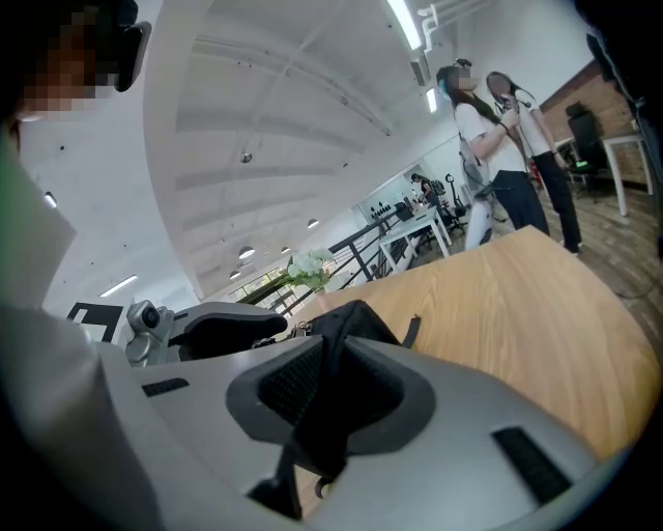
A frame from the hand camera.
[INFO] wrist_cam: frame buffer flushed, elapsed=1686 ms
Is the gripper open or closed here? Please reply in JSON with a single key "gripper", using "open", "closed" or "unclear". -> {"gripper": "unclear"}
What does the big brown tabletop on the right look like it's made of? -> It seems to be made of light wood, or something with a wood-grain finish.
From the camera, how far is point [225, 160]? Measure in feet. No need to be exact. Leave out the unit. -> 8
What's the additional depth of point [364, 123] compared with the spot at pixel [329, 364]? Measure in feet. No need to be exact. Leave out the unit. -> 11
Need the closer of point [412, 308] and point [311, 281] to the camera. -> point [412, 308]
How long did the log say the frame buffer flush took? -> 1686 ms
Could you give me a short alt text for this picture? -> Tilted fisheye view of a bright indoor workspace with people standing
